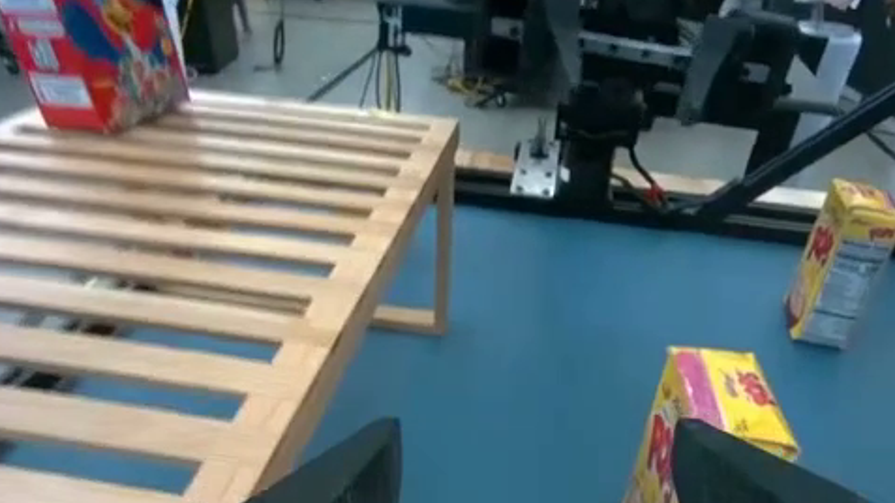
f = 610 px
Give the horizontal offset in the image from the fingertips to the red box at (92,42). -> 21.7 cm to the left.
How big is the sideways gap from the hand to the wooden rack at (134,209), and which way? -> 16.8 cm to the left.
Along the approach axis only, how far from the fingertips to the wooden rack at (134,209)? -> 17.8 cm.
how far do the fingers have to go forward to get to the red box at (92,42) -> 25.4 cm.
